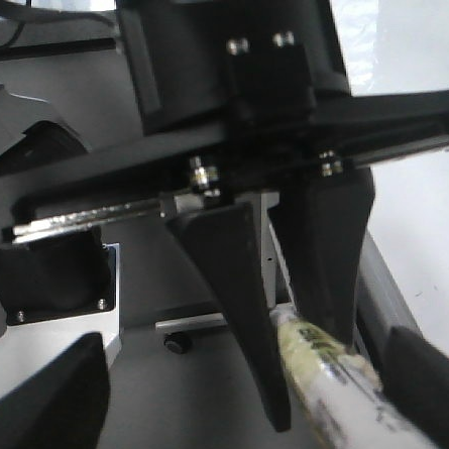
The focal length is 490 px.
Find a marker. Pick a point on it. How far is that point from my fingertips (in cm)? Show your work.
Where the fingertips would meet: at (252, 365), depth ≈ 11.7 cm
Marker: at (346, 403), depth ≈ 10.2 cm
Forward = object depth − fingertip depth = 10.2 − 11.7 = -1.5 cm
Right of the fingertips ≈ 1.9 cm
Down from the fingertips ≈ 0.4 cm
Straight-line distance = √(forward² + right² + down²) = √((-1.5)² + 1.9² + 0.4²) = 2.5 cm
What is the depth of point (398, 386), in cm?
10.3
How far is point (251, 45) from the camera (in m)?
0.128
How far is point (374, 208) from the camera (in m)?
0.381
